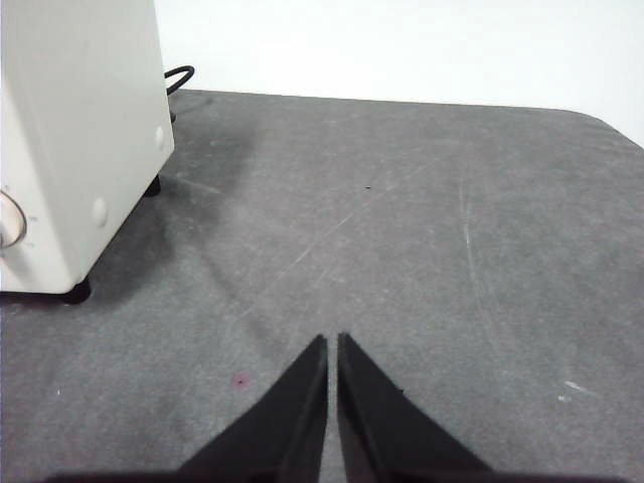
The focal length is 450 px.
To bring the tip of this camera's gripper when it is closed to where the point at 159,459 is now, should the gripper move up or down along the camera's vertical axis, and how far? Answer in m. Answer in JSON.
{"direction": "down", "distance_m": 0.070}

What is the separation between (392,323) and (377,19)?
0.474 meters

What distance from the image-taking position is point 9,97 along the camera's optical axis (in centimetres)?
19.5

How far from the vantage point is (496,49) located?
0.627 metres

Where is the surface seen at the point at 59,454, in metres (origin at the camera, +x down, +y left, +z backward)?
(0.098, 0.123, -0.206)

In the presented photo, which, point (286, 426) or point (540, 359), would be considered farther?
point (540, 359)

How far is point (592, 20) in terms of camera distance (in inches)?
23.64

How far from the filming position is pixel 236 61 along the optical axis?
64.6 centimetres

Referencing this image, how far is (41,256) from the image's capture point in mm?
240

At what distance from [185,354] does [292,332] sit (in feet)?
0.206

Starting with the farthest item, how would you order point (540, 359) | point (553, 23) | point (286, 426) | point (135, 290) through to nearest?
point (553, 23) > point (135, 290) > point (540, 359) > point (286, 426)

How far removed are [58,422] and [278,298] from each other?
0.137m

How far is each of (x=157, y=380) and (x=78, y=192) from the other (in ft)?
0.365

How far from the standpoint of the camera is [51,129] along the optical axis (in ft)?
0.728

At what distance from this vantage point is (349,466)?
0.335 feet

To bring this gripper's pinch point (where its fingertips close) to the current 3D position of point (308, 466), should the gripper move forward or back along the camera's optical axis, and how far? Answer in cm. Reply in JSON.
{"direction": "back", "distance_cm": 3.4}

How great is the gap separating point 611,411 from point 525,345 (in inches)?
2.15

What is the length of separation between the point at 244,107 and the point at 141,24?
0.296 meters

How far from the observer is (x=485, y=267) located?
1.135 feet

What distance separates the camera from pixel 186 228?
0.364 m

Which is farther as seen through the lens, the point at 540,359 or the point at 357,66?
the point at 357,66

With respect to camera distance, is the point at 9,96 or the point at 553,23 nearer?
the point at 9,96

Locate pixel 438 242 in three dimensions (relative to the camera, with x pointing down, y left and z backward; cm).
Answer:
(0.2, -8.9, -37.2)

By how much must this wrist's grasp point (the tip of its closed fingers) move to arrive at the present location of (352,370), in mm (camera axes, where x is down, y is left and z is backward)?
(-2, -4, 26)

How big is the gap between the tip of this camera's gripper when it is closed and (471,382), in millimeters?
161

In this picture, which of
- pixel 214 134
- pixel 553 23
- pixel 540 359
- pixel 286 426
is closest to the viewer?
pixel 286 426

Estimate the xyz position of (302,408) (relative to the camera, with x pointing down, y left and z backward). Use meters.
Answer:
(0.031, 0.005, -0.083)
